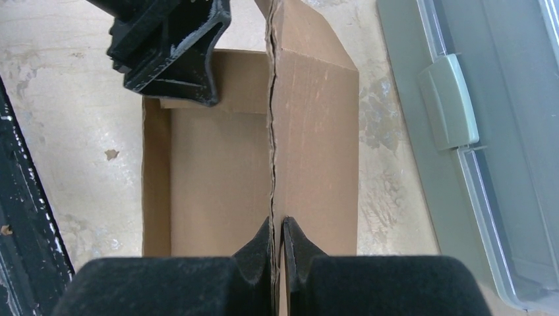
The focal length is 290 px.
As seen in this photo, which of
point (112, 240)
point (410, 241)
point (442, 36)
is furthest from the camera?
point (410, 241)

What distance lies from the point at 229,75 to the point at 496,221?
302 mm

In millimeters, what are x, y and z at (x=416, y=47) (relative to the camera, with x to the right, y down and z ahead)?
(150, -132, 325)

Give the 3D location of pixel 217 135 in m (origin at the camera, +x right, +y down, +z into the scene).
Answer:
(-0.080, -0.031, 0.338)

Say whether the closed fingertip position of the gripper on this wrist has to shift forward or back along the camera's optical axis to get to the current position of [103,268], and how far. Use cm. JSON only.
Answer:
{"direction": "back", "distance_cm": 11.5}

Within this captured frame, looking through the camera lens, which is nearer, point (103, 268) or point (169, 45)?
point (103, 268)

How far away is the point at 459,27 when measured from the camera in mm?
284

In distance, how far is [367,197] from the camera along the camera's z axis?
15.21 inches

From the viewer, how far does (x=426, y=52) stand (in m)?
0.305

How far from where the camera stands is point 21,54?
0.357 m

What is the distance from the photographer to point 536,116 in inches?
9.15

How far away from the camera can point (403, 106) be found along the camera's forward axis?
0.392 metres

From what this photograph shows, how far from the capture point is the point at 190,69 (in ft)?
0.739

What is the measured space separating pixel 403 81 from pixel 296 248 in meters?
0.347

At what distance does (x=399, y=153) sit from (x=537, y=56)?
0.194m

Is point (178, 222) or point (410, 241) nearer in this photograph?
point (178, 222)

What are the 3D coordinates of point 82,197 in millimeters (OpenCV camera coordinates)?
(-249, 44, 348)

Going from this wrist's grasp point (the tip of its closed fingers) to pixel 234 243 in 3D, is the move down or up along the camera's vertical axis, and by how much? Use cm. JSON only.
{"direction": "down", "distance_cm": 7.5}

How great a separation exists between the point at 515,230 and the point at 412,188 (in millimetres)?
132

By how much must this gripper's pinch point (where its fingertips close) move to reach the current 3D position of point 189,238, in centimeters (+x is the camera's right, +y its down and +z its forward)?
(-11.5, 6.8, 20.1)

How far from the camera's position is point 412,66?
1.132 ft

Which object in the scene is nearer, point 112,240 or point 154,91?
point 154,91

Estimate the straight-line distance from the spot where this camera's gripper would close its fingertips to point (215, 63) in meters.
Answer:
0.181

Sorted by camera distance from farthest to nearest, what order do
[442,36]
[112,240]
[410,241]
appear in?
1. [410,241]
2. [112,240]
3. [442,36]

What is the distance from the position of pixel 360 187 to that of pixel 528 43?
226mm

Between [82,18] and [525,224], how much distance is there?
0.558m

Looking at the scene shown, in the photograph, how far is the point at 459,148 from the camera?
0.285m
